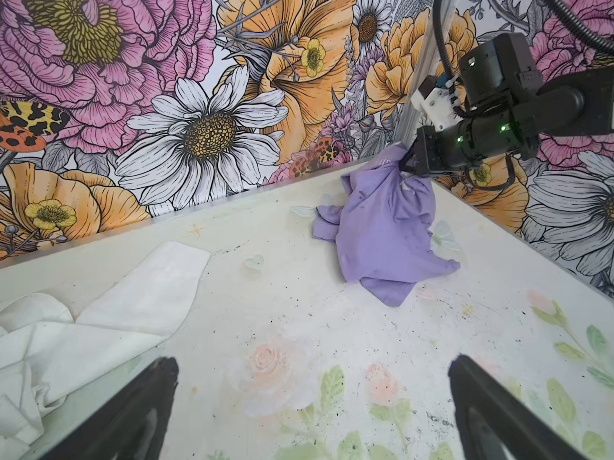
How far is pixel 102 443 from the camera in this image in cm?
6.8

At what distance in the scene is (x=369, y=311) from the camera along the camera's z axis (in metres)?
0.448

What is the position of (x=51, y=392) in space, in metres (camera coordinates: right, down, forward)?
(-0.280, 0.167, 0.327)

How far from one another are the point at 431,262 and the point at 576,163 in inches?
14.17

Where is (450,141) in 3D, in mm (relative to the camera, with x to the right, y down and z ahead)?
(206, -120, 394)

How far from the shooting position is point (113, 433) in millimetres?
71

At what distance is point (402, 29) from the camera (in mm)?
636

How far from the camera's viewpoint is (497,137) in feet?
1.105

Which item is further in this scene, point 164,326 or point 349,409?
point 164,326

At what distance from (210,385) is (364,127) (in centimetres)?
65.5

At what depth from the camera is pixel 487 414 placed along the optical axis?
7.8cm

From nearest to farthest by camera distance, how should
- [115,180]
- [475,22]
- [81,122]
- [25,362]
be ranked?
[25,362] < [81,122] < [115,180] < [475,22]

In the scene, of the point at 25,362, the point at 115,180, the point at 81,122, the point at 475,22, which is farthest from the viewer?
the point at 475,22

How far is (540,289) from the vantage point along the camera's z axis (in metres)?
0.504

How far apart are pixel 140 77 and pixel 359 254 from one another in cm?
43.1

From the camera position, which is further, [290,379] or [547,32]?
[547,32]

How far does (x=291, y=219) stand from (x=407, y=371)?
1.071ft

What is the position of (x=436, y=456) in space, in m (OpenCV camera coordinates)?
(0.145, 0.236, 0.326)

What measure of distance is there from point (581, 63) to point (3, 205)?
998mm

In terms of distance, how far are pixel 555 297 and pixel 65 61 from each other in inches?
33.18

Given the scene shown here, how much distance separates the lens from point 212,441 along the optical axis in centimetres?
32.2

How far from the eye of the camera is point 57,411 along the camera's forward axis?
0.332 meters

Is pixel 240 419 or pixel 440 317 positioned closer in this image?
pixel 240 419
